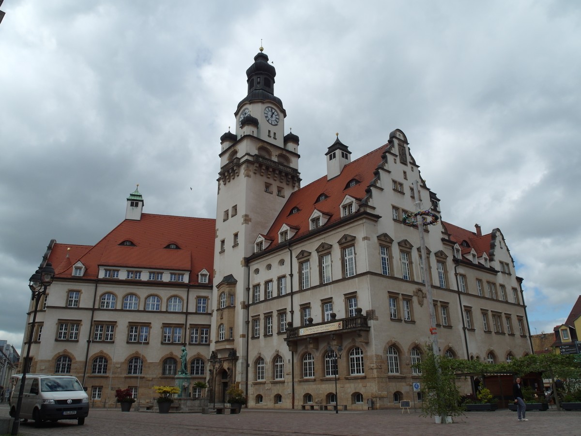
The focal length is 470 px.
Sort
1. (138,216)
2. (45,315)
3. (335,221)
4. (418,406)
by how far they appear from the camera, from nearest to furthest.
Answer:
(418,406)
(335,221)
(45,315)
(138,216)

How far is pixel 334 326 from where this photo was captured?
32.3 meters

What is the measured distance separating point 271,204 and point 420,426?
3325cm

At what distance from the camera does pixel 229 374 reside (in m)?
41.4

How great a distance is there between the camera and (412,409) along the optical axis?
94.3ft

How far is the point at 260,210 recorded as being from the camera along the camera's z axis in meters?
47.0

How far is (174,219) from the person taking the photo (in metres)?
56.9

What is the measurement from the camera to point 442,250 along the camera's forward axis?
39844 mm

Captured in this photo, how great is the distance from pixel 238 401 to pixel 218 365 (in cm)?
1383

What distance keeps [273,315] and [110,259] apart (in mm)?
19724

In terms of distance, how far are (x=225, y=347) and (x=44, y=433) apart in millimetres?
28448

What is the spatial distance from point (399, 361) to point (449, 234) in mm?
15910

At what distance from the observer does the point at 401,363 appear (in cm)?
3177

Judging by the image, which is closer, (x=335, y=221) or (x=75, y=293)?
(x=335, y=221)

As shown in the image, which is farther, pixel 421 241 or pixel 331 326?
pixel 331 326

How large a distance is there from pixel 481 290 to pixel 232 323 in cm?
2321

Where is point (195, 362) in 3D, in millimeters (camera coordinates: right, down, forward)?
(-9502, 14434, 46938)

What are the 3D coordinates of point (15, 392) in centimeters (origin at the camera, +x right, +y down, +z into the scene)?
(-1268, 804, 2166)

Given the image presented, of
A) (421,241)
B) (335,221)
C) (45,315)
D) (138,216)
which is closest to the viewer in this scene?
(421,241)

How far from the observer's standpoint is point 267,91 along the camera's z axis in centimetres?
5478

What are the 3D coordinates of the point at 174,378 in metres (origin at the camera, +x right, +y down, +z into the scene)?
(-11.29, 15.56, 45.56)

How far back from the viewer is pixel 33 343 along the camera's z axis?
4447cm

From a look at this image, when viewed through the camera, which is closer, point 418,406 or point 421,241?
point 421,241
